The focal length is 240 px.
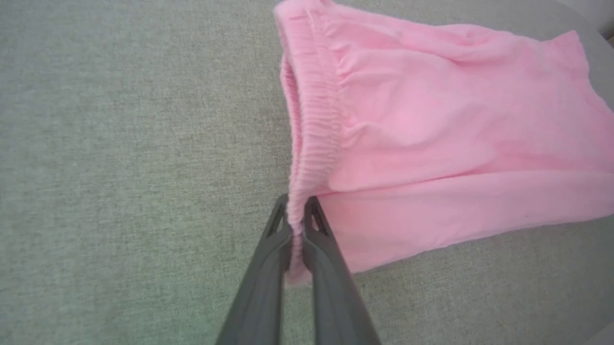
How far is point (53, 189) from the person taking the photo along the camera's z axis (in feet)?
0.334

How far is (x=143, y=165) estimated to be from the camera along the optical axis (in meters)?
0.113

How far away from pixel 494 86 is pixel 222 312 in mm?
226

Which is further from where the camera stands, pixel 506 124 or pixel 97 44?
pixel 506 124

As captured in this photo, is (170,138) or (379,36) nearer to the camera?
(170,138)

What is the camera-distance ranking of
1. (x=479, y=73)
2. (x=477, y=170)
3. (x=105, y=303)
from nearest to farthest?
(x=105, y=303) → (x=477, y=170) → (x=479, y=73)

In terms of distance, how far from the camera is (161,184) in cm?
11.2

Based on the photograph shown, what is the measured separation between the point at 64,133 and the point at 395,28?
7.92 inches

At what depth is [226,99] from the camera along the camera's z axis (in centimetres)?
13.4

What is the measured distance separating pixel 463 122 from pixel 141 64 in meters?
0.195

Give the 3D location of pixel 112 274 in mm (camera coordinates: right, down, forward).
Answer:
(-82, 46, 98)

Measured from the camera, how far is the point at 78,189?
0.104m

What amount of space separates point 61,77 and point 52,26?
0.044 metres

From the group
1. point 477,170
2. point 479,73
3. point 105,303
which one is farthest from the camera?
point 479,73

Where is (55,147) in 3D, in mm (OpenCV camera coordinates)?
(-118, -9, 108)

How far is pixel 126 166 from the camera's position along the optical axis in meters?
0.112

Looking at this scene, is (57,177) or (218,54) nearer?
(57,177)

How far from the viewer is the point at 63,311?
0.298ft

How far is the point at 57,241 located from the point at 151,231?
0.038m

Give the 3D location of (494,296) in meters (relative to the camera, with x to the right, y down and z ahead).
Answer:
(0.114, 0.078, 0.137)

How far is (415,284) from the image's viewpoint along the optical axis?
0.418ft

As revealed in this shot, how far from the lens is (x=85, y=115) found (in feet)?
0.379

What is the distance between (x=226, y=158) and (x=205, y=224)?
0.033 m
